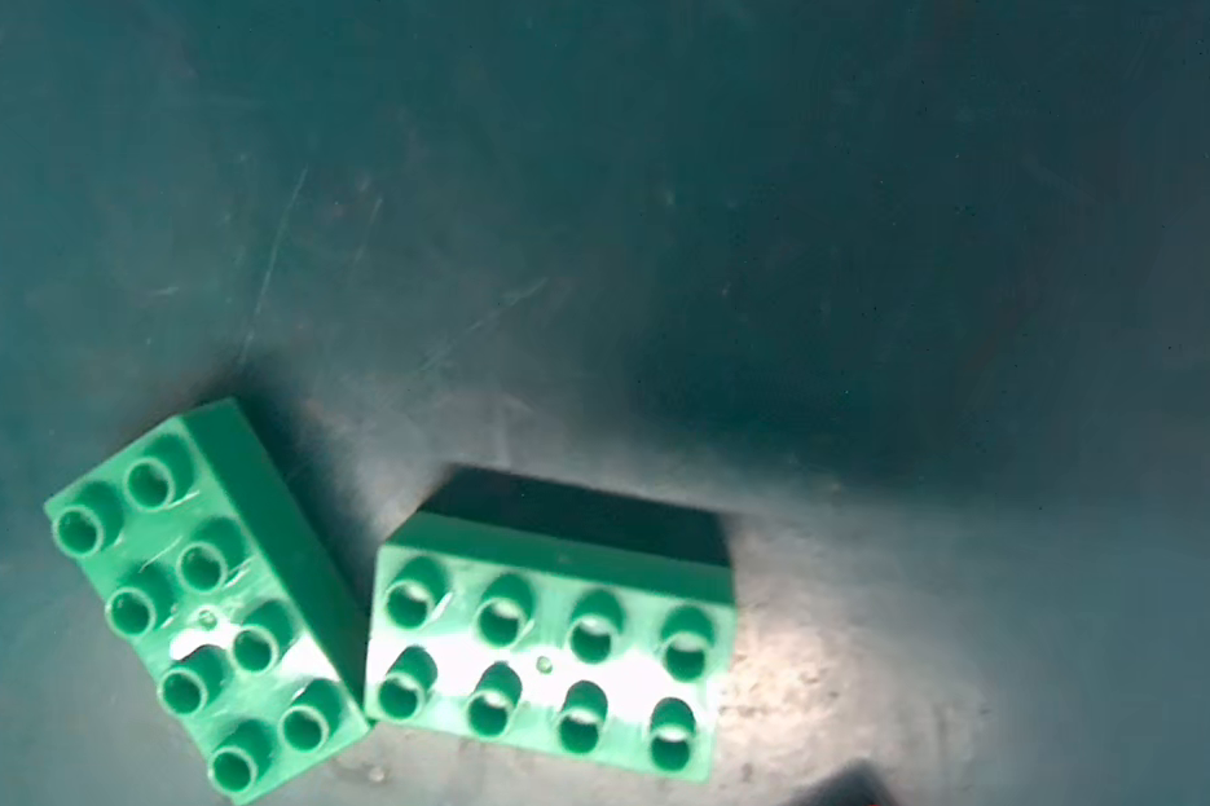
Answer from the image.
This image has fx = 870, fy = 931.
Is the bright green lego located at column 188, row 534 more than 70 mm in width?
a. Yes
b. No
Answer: b. No
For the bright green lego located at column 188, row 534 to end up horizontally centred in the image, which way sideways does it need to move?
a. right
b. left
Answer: a. right
